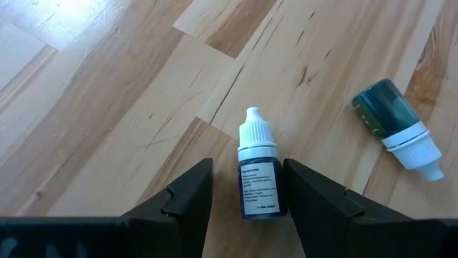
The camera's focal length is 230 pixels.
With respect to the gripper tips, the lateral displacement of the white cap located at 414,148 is 2.8 inches to the right.
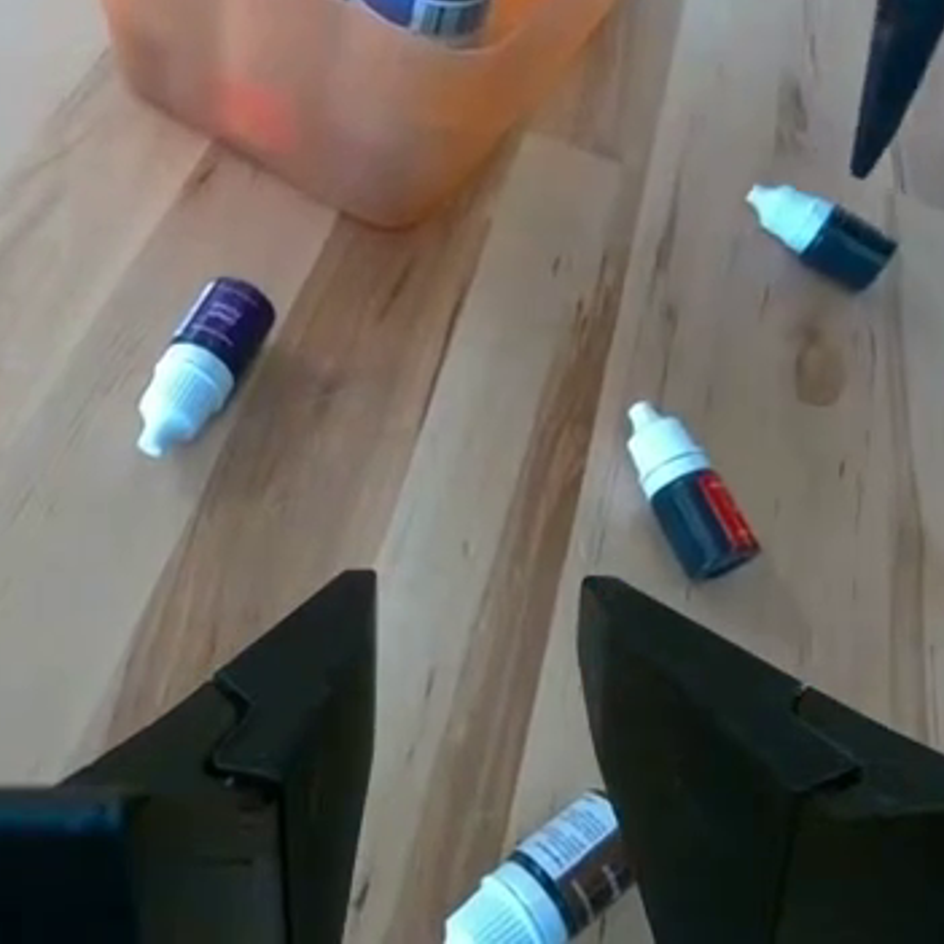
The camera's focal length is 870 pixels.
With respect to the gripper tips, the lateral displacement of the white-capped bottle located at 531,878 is 0.5 inches to the right.
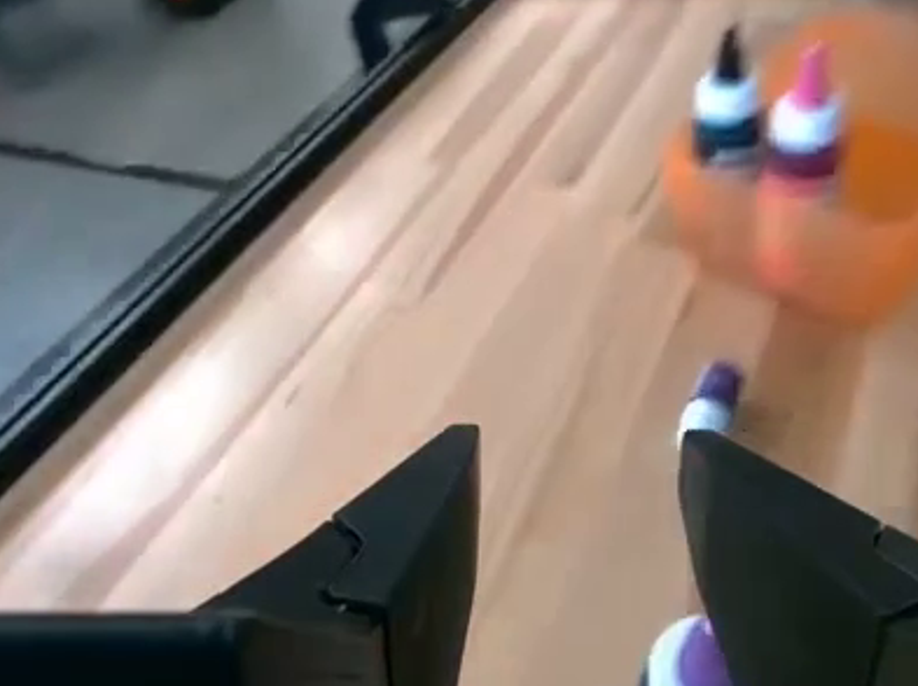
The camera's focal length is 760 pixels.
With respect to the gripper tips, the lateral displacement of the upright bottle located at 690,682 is 1.0 inches to the right.
